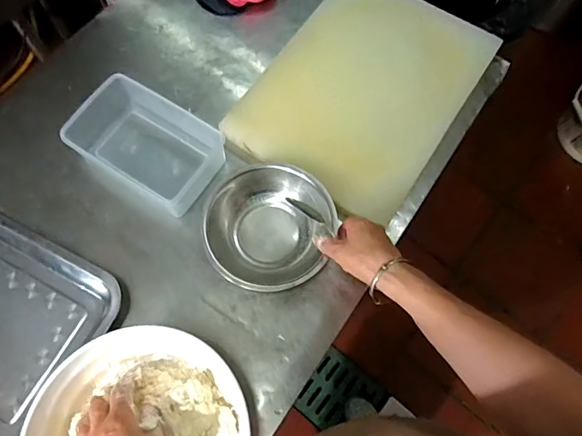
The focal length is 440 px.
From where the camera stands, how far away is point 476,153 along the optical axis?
161.6 centimetres

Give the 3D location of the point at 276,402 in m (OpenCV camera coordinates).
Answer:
(-0.018, 0.219, 0.523)

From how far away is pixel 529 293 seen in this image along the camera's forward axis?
1493 millimetres

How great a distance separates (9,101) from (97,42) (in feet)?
0.520

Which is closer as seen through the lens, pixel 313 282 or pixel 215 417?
pixel 215 417

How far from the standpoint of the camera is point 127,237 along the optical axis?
1.884 feet

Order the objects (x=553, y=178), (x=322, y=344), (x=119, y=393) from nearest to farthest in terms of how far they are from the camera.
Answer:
1. (x=119, y=393)
2. (x=322, y=344)
3. (x=553, y=178)

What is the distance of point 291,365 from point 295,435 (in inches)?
30.70

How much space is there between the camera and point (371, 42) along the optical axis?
0.651 m

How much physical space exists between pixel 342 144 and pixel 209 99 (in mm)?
216

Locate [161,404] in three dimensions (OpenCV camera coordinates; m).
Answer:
(-0.132, 0.190, 0.445)

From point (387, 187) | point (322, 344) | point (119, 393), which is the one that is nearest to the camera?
point (119, 393)

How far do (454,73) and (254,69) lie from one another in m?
0.297

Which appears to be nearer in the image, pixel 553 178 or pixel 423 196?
pixel 423 196

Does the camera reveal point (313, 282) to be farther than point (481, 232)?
No

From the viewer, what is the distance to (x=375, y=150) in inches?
24.35

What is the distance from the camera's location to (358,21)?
65.7 cm

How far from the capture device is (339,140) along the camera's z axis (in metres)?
0.618

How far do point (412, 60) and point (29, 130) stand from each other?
57.1 centimetres

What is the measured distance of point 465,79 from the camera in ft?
2.123

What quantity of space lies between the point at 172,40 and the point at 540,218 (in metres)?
1.366

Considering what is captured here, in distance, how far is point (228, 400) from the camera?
1.485ft

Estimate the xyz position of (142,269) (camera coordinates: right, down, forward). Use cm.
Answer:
(-19.2, 6.6, 55.9)
